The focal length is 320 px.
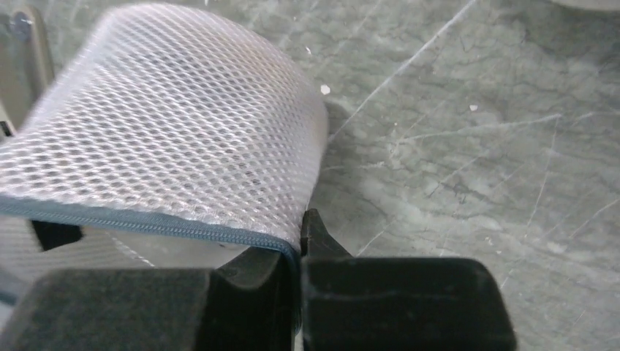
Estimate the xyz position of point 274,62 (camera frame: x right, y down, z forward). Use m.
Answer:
(-0.020, -0.055, 0.156)

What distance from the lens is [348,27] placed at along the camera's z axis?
0.213 meters

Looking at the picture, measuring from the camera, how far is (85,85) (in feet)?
0.377

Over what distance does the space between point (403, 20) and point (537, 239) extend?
16.2 cm

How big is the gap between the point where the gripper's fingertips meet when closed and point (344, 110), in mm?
102

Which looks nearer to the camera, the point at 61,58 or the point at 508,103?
the point at 508,103

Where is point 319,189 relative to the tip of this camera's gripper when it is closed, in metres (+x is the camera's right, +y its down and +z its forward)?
(0.009, -0.007, 0.093)

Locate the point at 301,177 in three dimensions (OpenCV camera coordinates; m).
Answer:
(-0.006, 0.001, 0.129)

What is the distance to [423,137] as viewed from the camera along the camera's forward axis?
21.0 cm

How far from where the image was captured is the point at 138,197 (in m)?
0.092

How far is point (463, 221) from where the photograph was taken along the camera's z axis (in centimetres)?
21.1

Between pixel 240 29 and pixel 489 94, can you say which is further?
pixel 489 94

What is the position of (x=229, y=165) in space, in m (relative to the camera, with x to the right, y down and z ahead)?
(-0.030, -0.003, 0.109)

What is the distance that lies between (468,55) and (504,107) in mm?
39

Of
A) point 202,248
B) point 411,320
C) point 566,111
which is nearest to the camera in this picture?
point 411,320

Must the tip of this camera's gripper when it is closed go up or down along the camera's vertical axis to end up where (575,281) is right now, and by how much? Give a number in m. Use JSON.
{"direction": "down", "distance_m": 0.048}

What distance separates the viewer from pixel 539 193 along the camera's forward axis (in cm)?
19.3

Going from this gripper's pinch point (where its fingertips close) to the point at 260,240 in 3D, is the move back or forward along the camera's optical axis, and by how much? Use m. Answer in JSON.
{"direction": "back", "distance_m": 0.056}

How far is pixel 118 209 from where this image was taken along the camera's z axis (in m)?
0.088

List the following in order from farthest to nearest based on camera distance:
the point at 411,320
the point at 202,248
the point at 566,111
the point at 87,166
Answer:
the point at 202,248
the point at 566,111
the point at 87,166
the point at 411,320

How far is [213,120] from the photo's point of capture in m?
0.118

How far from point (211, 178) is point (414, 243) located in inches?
6.60

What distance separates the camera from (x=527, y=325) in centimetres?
21.0

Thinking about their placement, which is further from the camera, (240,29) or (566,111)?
(566,111)

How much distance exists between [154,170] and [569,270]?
238mm

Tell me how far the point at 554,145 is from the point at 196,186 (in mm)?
200
